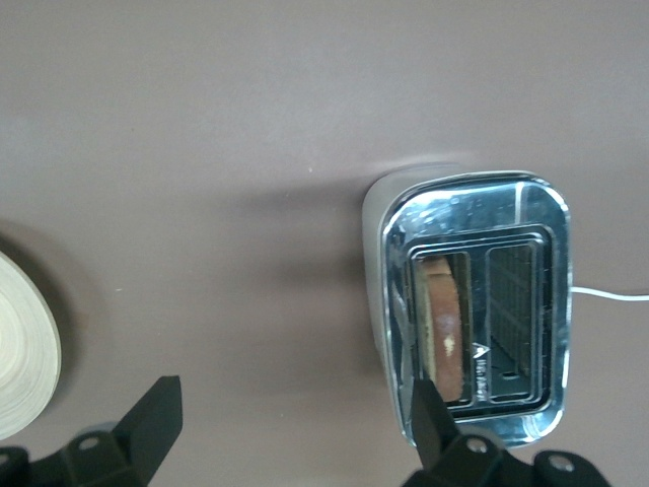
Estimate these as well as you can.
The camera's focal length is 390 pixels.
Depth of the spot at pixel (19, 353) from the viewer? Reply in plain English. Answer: The spot at pixel (19, 353) has a depth from the camera of 503 millimetres.
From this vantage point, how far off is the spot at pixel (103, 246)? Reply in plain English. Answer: The range from the camera to the spot at pixel (103, 246) is 494 millimetres.
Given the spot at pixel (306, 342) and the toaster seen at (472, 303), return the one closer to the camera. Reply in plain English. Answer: Depth-wise, of the spot at pixel (306, 342) and the toaster seen at (472, 303), the nearer is the toaster seen at (472, 303).
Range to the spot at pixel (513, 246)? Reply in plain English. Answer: Measured from the camera, the spot at pixel (513, 246) is 310 millimetres away.
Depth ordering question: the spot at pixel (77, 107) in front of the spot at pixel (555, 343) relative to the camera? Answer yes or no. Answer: no
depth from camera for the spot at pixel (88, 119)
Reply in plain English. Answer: The distance between the lens and the spot at pixel (88, 119) is 461 millimetres.
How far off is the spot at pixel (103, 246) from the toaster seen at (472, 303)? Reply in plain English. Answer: A straight line from the toaster seen at (472, 303) to the spot at pixel (103, 246) would be 440 millimetres long.
